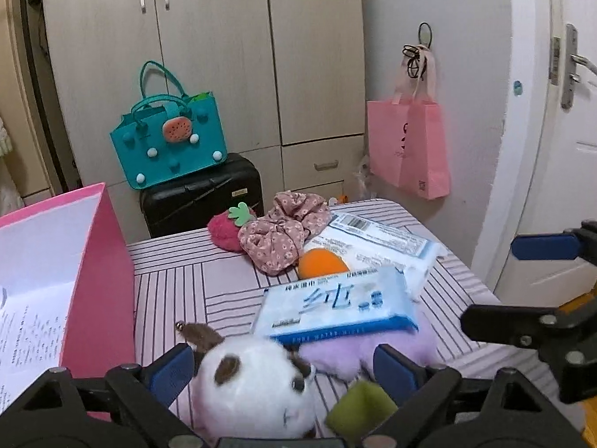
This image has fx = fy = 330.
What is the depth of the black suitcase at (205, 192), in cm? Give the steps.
Physical span ~ 35.0 cm
Endpoints: (140, 206), (260, 181)
Span in the image = sqrt((260 - 140)**2 + (206 - 181)**2) = 123 px
Depth = focal length * physical span / span in the image = 330 * 35.0 / 123 = 93.9 cm
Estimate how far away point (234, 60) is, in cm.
88.7
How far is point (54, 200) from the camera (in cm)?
28.6
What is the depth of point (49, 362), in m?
0.25
